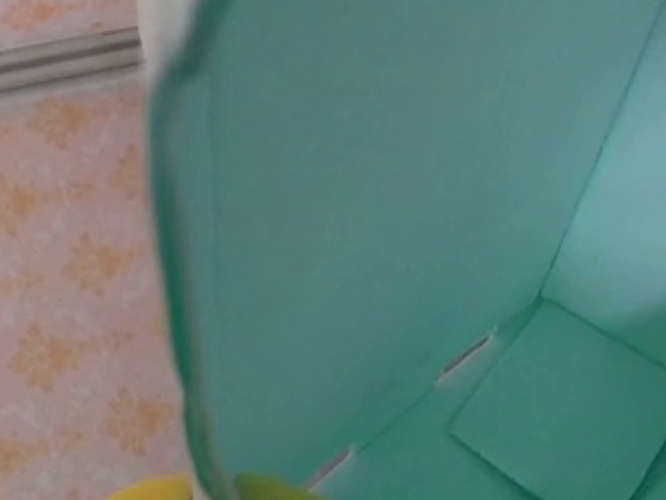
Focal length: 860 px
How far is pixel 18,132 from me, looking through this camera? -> 75.7 centimetres.
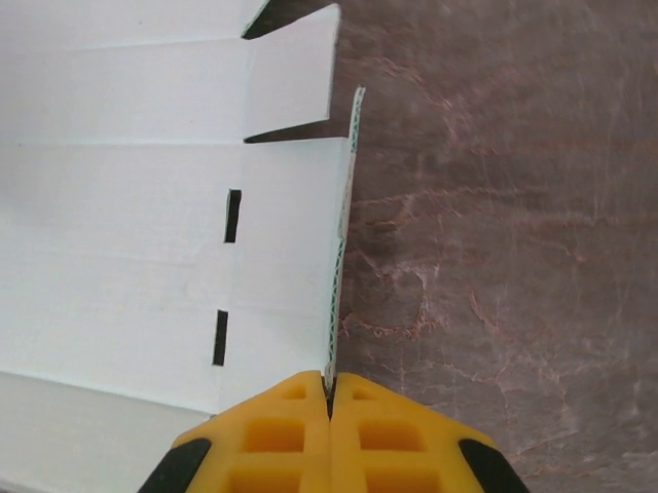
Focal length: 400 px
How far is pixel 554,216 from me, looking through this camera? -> 17.0 centimetres.
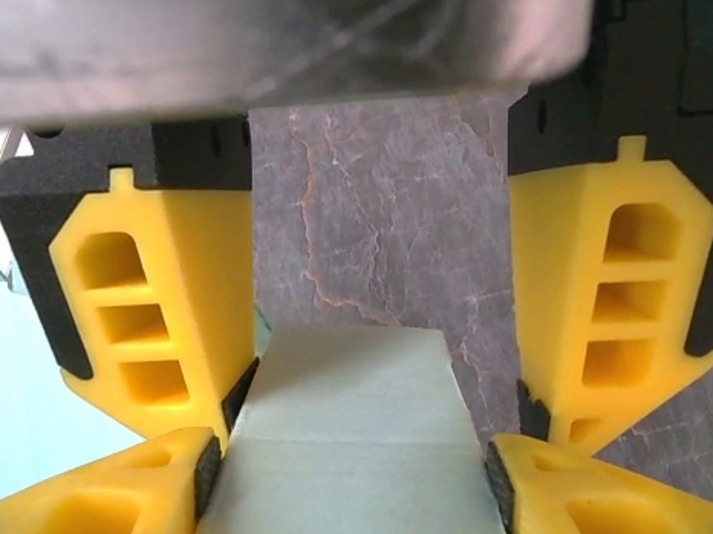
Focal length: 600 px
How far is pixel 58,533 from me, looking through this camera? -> 7.1 centimetres.
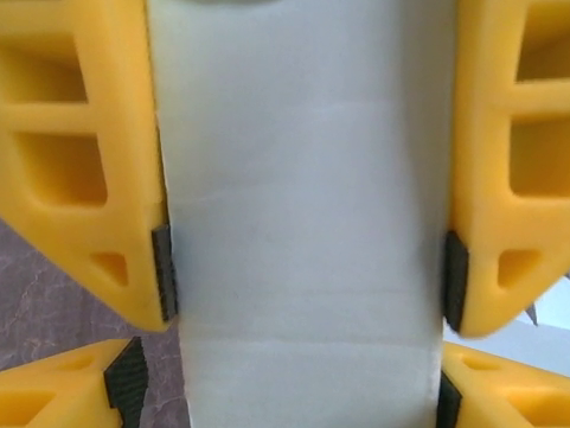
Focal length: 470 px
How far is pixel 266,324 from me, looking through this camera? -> 7.1 centimetres.
